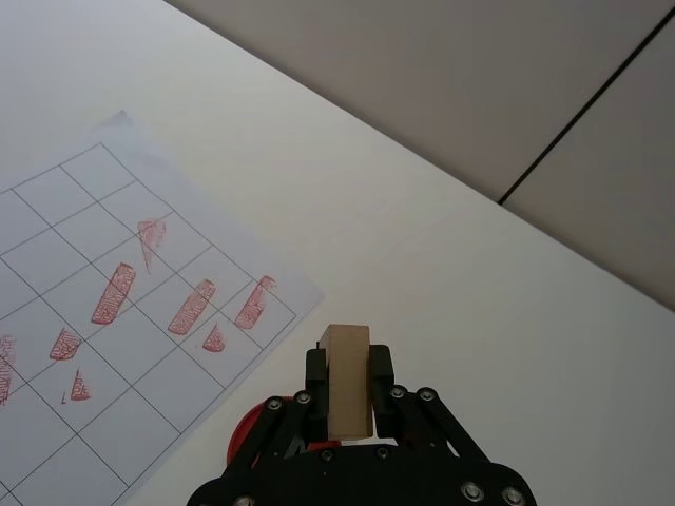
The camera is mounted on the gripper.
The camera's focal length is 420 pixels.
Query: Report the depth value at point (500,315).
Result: 30.7 centimetres
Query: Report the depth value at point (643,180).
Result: 29.3 centimetres
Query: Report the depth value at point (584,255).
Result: 35.3 centimetres
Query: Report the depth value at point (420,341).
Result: 28.4 centimetres
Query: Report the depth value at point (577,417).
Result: 28.2 centimetres
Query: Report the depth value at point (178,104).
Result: 33.0 centimetres
